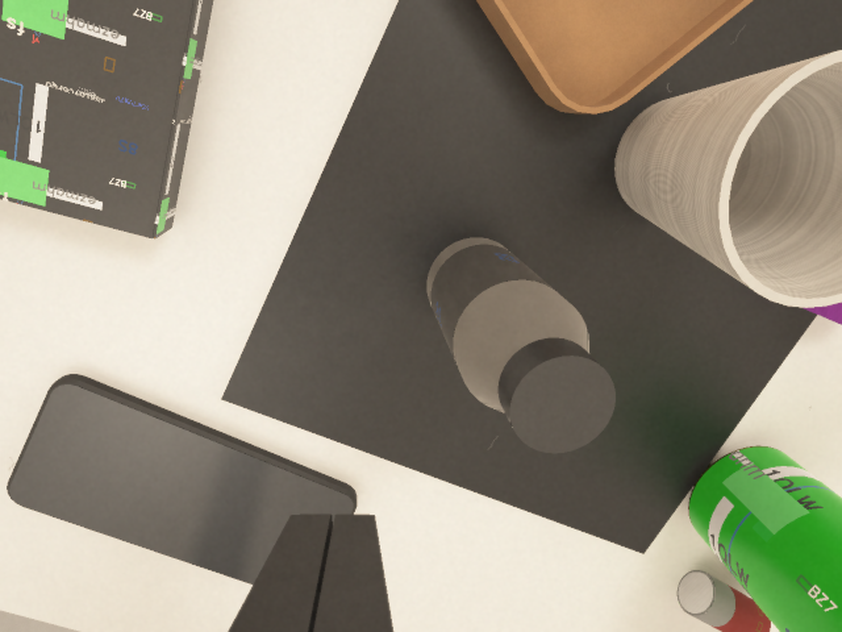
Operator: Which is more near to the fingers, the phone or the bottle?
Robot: bottle
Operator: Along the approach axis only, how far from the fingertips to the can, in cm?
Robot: 11.7
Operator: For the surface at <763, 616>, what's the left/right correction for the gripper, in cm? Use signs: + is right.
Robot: 21.9
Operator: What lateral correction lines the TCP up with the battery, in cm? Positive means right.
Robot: 18.6
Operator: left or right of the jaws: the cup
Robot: right
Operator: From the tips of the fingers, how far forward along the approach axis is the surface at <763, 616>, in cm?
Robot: 15.0
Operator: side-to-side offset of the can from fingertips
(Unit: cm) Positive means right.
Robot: 17.9
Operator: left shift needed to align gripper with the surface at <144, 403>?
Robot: Yes
